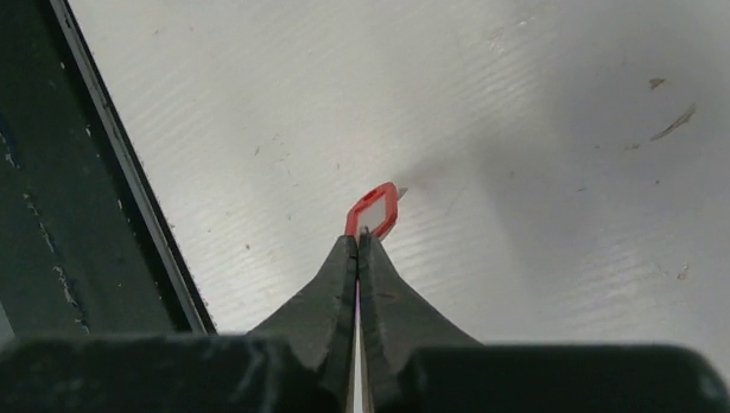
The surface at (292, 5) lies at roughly 22.4 cm from the camera.
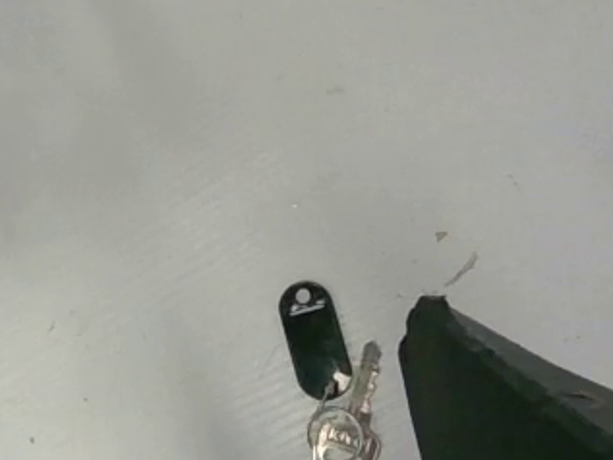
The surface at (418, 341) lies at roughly 14.5 cm from the camera.
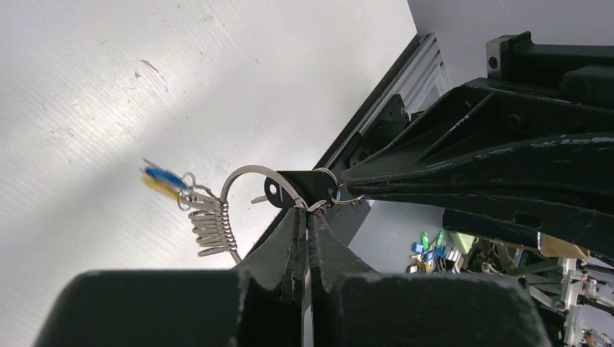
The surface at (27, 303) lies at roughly 25.5 cm from the camera.
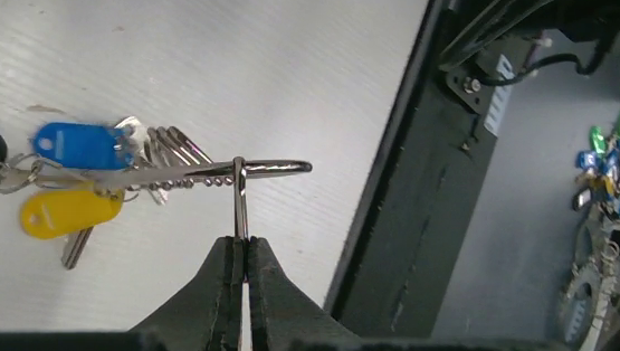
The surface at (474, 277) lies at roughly 51.4 cm from the camera.
